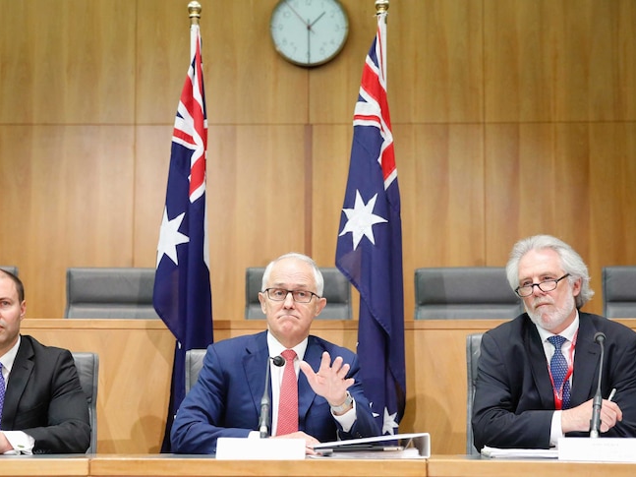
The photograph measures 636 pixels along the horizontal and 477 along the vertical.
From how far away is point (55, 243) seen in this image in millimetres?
6700

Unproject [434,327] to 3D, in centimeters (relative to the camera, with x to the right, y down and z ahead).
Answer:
(52, 39, 413)

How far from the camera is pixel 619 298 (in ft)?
16.3

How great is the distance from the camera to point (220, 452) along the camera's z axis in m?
2.22

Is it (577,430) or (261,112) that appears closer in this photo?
(577,430)

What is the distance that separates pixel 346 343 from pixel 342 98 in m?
2.92

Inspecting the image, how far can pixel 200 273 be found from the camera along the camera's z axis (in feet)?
14.9

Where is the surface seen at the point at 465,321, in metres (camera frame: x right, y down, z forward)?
(0.64, 0.36, 4.05)

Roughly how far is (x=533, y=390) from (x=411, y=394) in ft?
3.83

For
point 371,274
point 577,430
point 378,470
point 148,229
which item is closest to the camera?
point 378,470

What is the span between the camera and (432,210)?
675 centimetres

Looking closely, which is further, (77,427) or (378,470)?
(77,427)

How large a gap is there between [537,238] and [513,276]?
0.15m

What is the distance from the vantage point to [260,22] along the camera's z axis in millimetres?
6781

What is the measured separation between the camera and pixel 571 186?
673 centimetres

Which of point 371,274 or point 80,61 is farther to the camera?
point 80,61

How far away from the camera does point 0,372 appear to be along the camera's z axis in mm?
3153

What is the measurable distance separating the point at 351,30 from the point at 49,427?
176 inches

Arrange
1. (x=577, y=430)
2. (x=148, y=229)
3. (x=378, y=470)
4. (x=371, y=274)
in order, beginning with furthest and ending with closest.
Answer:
(x=148, y=229) > (x=371, y=274) > (x=577, y=430) > (x=378, y=470)

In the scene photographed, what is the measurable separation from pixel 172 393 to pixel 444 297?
170cm

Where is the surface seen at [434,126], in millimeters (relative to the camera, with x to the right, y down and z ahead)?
(852, -817, 6773)

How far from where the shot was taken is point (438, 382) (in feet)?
13.2

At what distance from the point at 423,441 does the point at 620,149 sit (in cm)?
496
